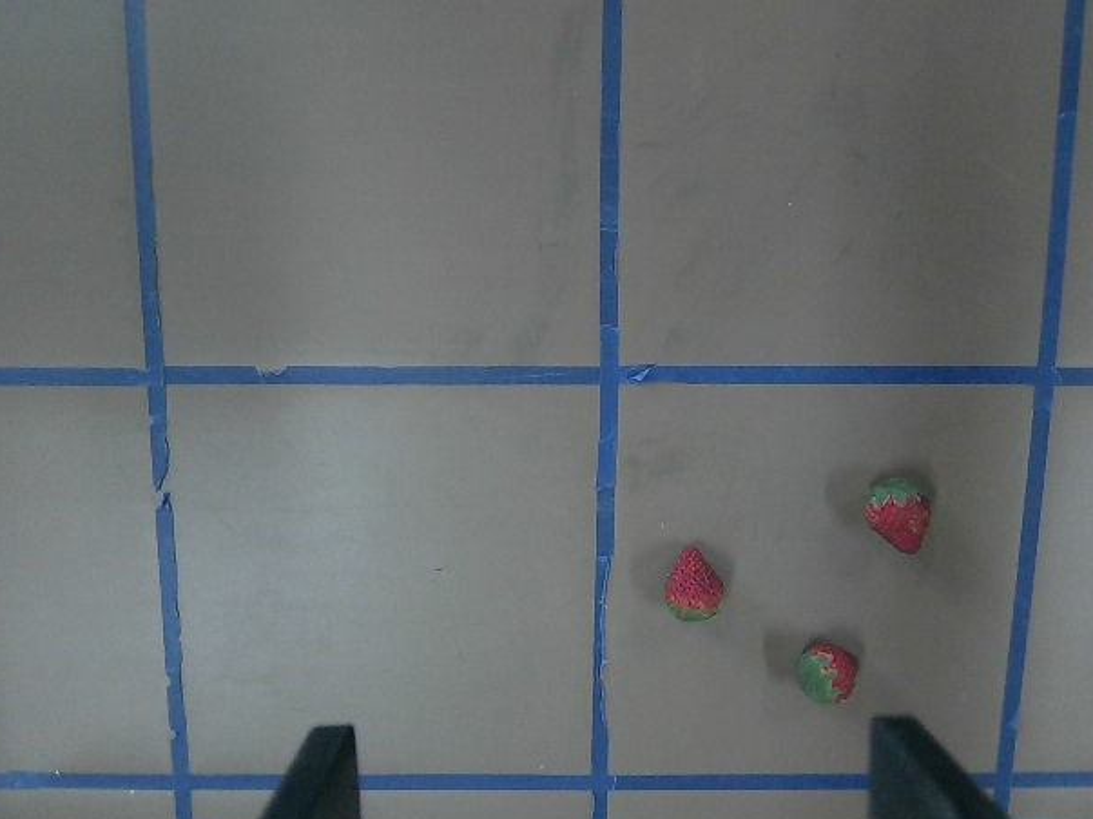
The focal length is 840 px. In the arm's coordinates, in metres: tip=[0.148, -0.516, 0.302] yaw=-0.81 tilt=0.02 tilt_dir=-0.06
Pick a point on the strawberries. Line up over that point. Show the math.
Strawberries: pixel (695, 584)
Going straight down, the gripper lands at: (566, 491)
Gap right in the picture ≈ 0.067 m
Gap up in the picture ≈ -0.049 m
Picture right, in the arm's axes = (cos(yaw), sin(yaw)) = (cos(-0.81), sin(-0.81)) = (0.689, -0.724)
Picture up, in the arm's axes = (-sin(yaw), cos(yaw)) = (0.724, 0.689)
Move = gap right · picture right + gap up · picture up = 0.067 · (0.689, -0.724) + (-0.049) · (0.724, 0.689) = (0.011, -0.082) m
Goal = tip + move = (0.148, -0.516) + (0.011, -0.082) = (0.159, -0.598) m
Distance to move = √(0.011² + (-0.082)²) = 0.083 m
Lined up before the move (within 0.02 m)? 0.083 ≥ 0.02, so no
